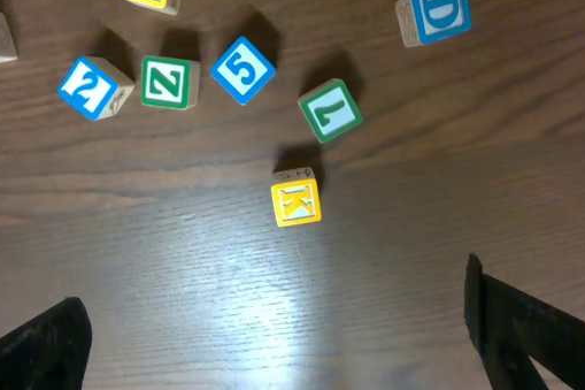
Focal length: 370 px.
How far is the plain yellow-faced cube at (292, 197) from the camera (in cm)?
23.6
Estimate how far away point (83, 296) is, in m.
0.31
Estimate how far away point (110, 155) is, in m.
0.28
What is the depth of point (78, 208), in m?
0.29
